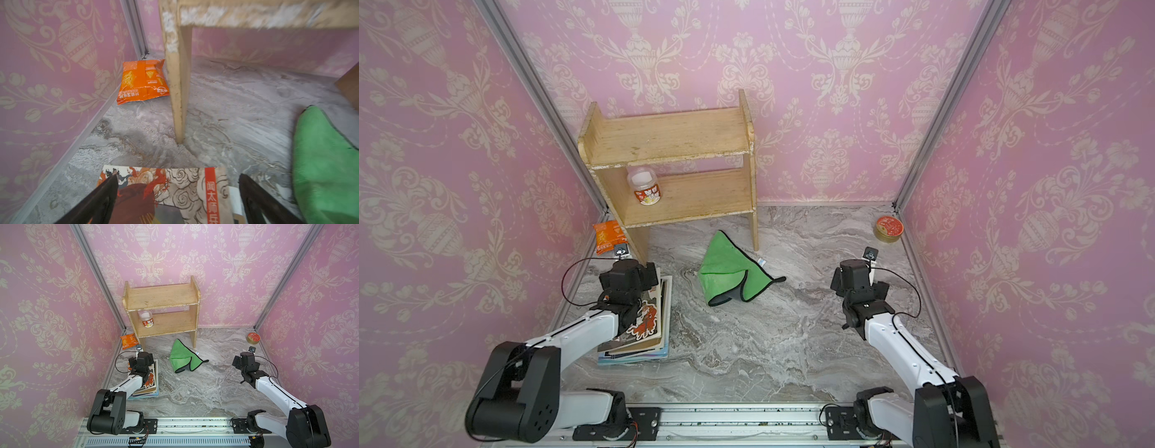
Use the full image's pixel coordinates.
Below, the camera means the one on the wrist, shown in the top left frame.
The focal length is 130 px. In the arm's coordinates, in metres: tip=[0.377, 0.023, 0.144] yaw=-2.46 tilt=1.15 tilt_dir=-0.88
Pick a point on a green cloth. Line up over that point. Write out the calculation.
Green cloth: at (326, 164)
Where the gripper would land: (179, 194)
Gap right in the image ≈ 0.246 m
Gap up in the image ≈ 0.043 m
Image right, in the arm's axes = (cos(yaw), sin(yaw)) = (cos(-2.46), sin(-2.46)) = (-0.777, -0.630)
Image up, in the arm's axes = (-sin(yaw), cos(yaw)) = (0.630, -0.777)
Move = gap right × image right + gap up × image up = 0.246 × (-0.777, -0.630) + 0.043 × (0.630, -0.777) = (-0.164, -0.188) m
Target = tip + move = (0.377, 0.023) + (-0.164, -0.188) = (0.213, -0.165) m
Length of the move = √((-0.164)² + (-0.188)²) = 0.249 m
Already lined up (within 0.02 m)? 0.249 ≥ 0.02, so no
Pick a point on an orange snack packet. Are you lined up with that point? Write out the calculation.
Orange snack packet: at (142, 81)
Where the gripper would land: (179, 194)
Gap right in the image ≈ -0.089 m
Gap up in the image ≈ 0.222 m
Image right, in the arm's axes = (cos(yaw), sin(yaw)) = (cos(-2.46), sin(-2.46)) = (-0.777, -0.630)
Image up, in the arm's axes = (-sin(yaw), cos(yaw)) = (0.630, -0.777)
Move = gap right × image right + gap up × image up = -0.089 × (-0.777, -0.630) + 0.222 × (0.630, -0.777) = (0.209, -0.116) m
Target = tip + move = (0.377, 0.023) + (0.209, -0.116) = (0.586, -0.093) m
Length of the move = √(0.209² + (-0.116)²) = 0.239 m
Lined up (within 0.02 m)? 0.239 ≥ 0.02, so no
